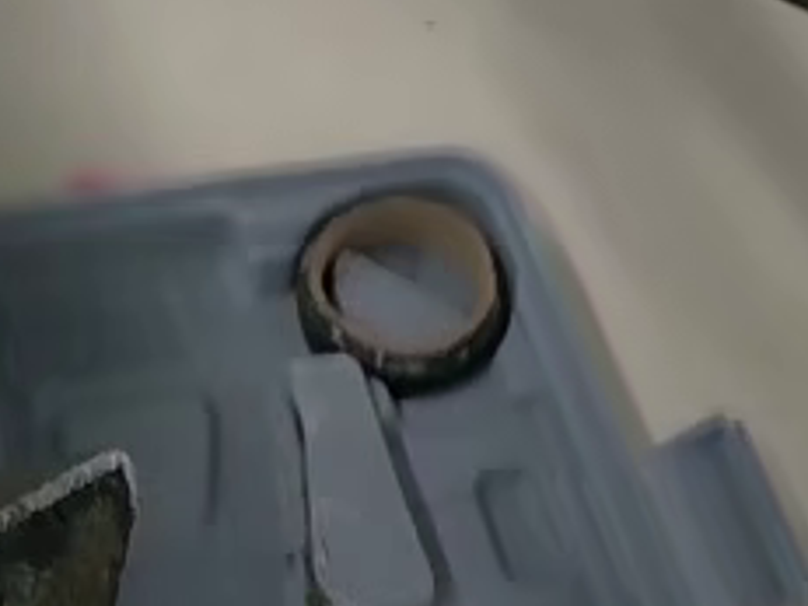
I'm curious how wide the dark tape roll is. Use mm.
The physical width of the dark tape roll comes out to 43 mm.

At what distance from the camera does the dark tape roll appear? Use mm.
The dark tape roll has a depth from the camera of 281 mm.

